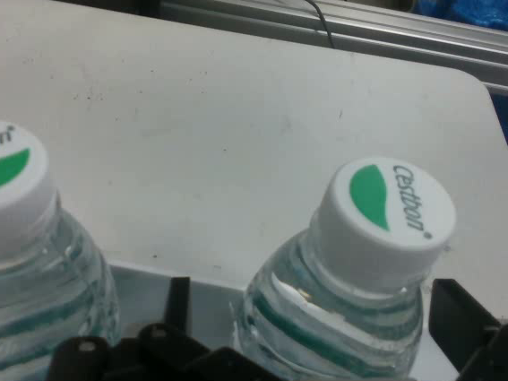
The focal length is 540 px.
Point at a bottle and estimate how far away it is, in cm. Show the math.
Pixel: (331, 309)
Opposite edges: (277, 250), (420, 293)
Size in pixels = √((420 − 277)² + (293 − 250)²) = 149 px
Actual size ≈ 4.3 cm
Distance from the camera = focal length × actual size / size in pixels = 540 × 4.3 / 149 = 15.6 cm
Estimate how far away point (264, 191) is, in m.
0.38
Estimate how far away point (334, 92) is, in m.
0.47
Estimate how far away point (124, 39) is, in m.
0.49
